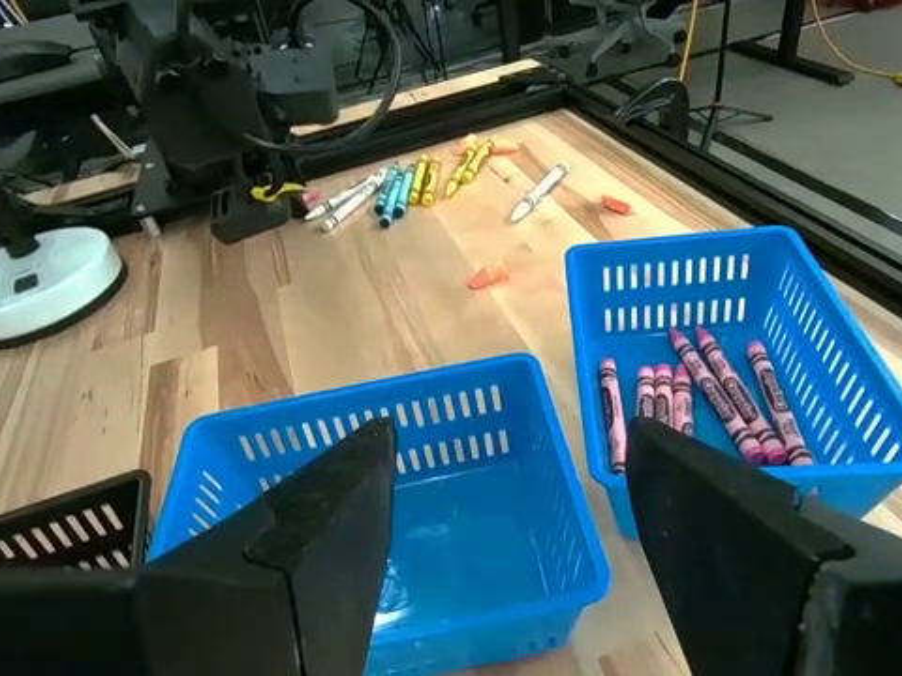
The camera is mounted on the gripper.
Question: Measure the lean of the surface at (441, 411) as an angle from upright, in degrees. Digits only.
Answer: 11

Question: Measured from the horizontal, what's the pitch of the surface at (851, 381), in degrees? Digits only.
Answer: 87

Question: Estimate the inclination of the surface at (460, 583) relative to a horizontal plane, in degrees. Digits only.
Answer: 1

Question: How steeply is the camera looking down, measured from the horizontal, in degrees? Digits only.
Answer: 40

